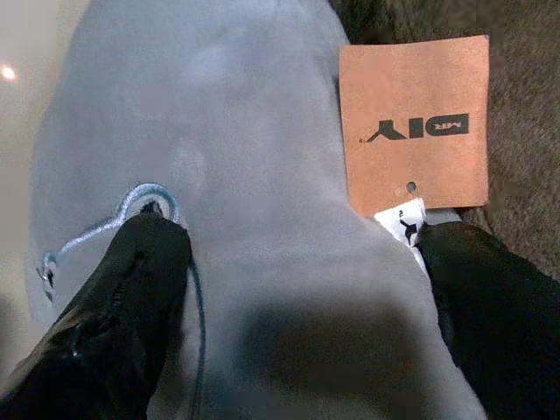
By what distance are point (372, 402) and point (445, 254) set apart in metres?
0.040

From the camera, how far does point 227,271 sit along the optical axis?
0.101 metres

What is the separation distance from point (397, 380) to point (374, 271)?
2.7 cm

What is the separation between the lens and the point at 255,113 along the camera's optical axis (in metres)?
0.122

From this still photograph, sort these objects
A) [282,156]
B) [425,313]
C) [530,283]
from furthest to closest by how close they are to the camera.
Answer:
[282,156] > [425,313] > [530,283]

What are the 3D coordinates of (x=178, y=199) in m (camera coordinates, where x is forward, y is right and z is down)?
(0.113, -0.033, -0.003)

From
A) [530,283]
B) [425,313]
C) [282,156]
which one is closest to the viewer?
[530,283]

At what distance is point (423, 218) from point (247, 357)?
70mm

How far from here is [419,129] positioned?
11.4 centimetres

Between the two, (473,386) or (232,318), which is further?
(232,318)

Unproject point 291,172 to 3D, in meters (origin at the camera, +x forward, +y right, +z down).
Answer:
(0.108, 0.003, -0.011)

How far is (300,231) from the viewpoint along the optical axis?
10.6cm

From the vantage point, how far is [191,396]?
85mm

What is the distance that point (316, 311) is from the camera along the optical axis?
9.2cm

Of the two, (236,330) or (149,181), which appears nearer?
(236,330)

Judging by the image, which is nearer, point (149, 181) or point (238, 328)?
point (238, 328)

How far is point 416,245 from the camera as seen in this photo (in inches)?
3.93

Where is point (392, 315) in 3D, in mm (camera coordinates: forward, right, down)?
(88, 27, 27)

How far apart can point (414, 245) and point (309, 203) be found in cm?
3.2

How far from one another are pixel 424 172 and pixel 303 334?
0.066 metres

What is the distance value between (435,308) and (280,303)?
40 mm

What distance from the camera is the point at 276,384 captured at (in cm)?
8.6

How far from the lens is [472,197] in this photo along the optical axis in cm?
10.6
